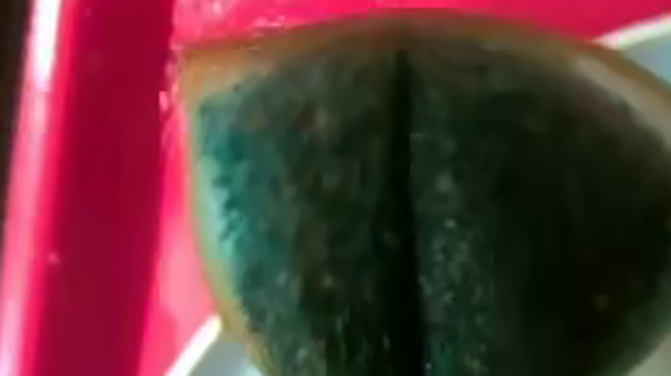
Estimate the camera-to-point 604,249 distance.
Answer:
I'd estimate 67 mm.
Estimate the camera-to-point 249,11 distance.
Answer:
I'd estimate 105 mm.
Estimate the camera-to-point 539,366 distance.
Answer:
I'd estimate 67 mm.
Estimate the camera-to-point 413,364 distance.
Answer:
I'd estimate 68 mm.
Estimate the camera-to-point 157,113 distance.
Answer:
I'd estimate 107 mm.
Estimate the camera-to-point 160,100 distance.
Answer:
I'd estimate 106 mm.
